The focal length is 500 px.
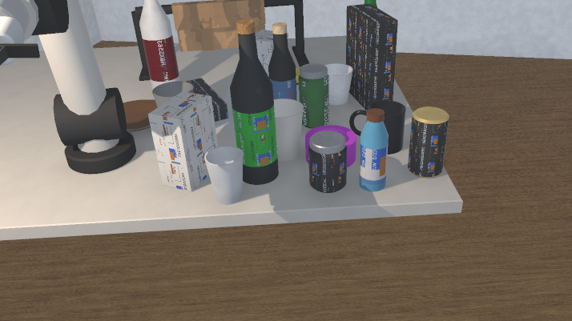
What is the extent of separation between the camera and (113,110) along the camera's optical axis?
0.987 metres

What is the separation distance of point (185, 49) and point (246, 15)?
0.217 meters

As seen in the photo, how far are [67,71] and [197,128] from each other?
0.249m

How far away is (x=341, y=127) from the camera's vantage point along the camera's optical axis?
1.040 meters

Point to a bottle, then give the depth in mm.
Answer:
(282,65), 1077 mm

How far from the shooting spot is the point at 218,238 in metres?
2.225

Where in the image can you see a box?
(371, 53)

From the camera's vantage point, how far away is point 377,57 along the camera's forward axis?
3.702 feet

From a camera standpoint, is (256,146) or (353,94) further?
(353,94)

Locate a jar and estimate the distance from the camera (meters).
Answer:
(328, 162), 0.884 meters

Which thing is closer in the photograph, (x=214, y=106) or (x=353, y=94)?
(x=214, y=106)

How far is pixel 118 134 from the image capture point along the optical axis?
1014 mm

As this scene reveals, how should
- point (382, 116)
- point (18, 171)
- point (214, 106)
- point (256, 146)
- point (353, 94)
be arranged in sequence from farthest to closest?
point (353, 94) > point (214, 106) > point (18, 171) > point (256, 146) > point (382, 116)

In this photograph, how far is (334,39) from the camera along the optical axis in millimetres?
1684

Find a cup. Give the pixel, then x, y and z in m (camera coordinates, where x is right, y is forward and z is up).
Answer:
[339, 82], at (0.128, 1.205, 0.186)

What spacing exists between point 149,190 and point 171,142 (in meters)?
0.117

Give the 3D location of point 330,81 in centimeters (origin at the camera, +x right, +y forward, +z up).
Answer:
(10.7, 120.6, 19.0)

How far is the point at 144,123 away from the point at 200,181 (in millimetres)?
309

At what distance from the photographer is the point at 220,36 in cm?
150.4

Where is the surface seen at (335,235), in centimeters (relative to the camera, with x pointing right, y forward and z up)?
(21.5, 219.6, -32.8)

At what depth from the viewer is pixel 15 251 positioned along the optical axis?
2.220 m
